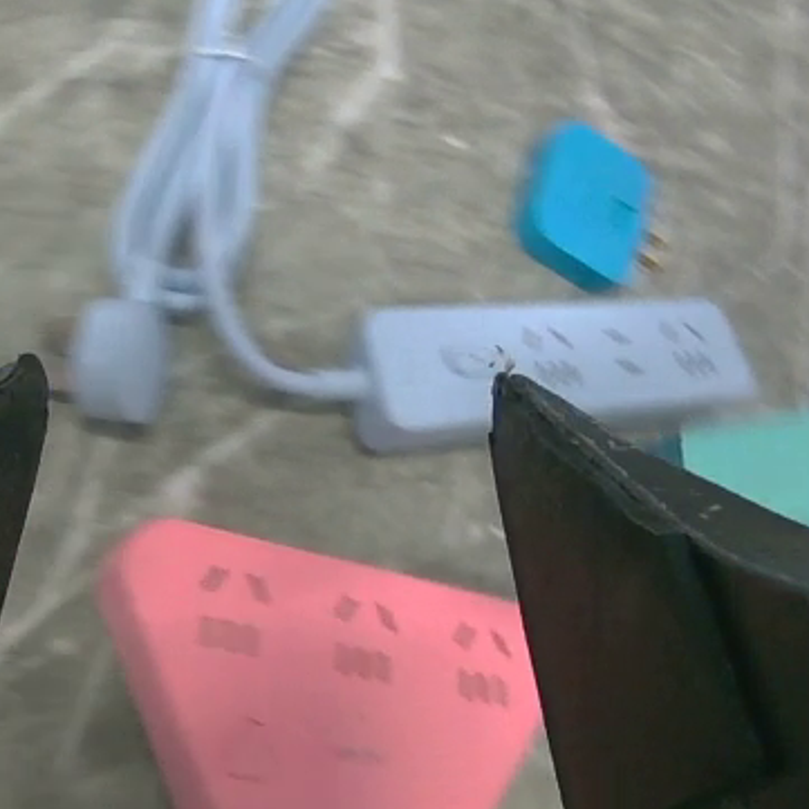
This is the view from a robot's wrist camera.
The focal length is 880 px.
Q1. Is the blue plug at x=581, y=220 to the right or left of the gripper in the image?
A1. Right

Q2. Taking the white power strip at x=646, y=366 as the starting point, is the blue plug up or down in the frame?
A2. Up

Q3. If the gripper travels 18 centimetres the way it's pointing, do its fingertips stop short of the point level with the white power strip?
A3. No

Q4. Which way along the left-right axis of the frame is the hand from the white power strip?
A4. Left

Q5. Advancing 7 centimetres: do the gripper fingertips stop short of the blue plug?
A5. Yes

